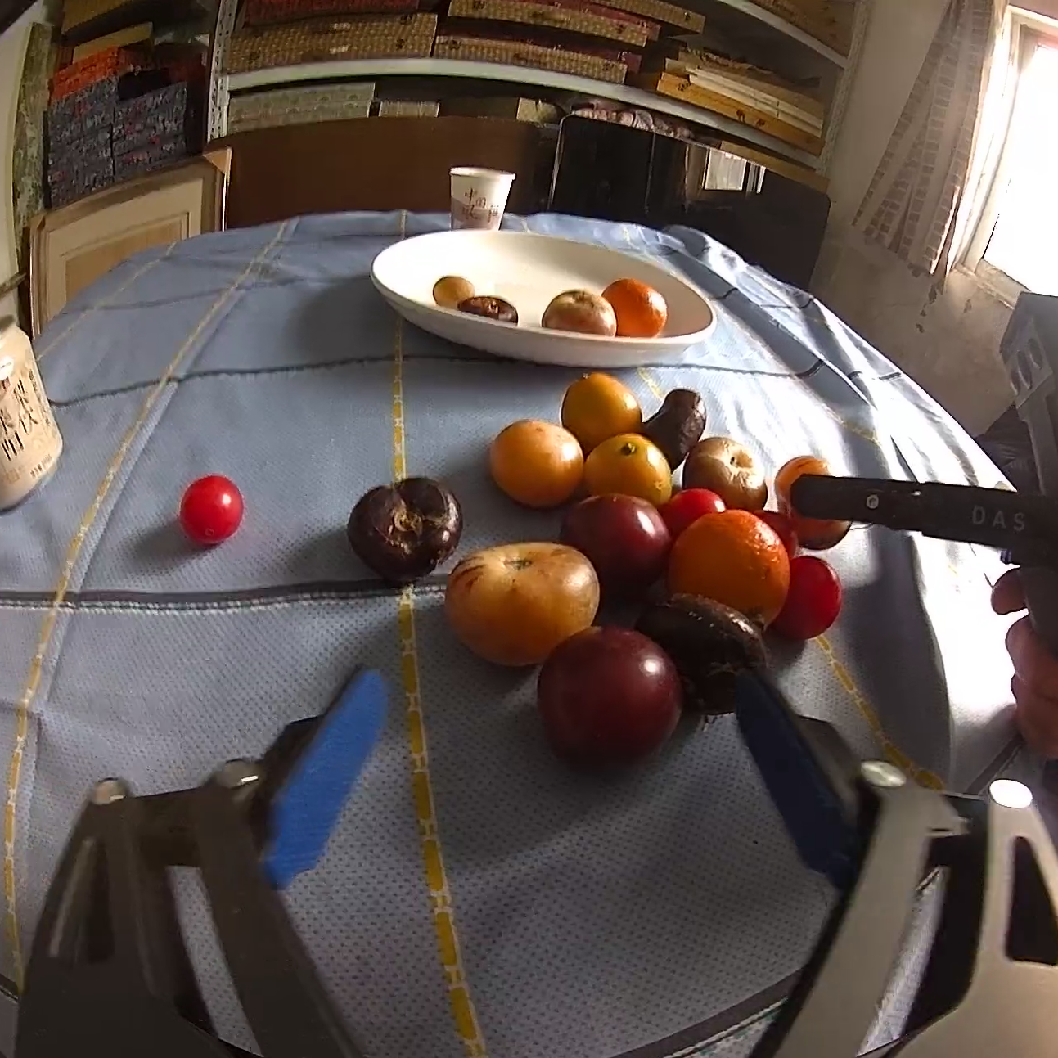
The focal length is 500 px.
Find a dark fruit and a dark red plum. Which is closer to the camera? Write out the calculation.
Dark fruit: at (404, 529), depth ≈ 16.7 cm
Dark red plum: at (609, 696), depth ≈ 11.9 cm
Depths: 11.9 < 16.7
Closer to the camera: dark red plum
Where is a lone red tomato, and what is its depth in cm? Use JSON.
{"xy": [212, 510], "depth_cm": 15.7}
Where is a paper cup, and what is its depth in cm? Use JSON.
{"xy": [482, 199], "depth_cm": 45.1}
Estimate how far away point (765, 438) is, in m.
0.30
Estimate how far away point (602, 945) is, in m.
0.10
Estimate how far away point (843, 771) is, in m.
0.07
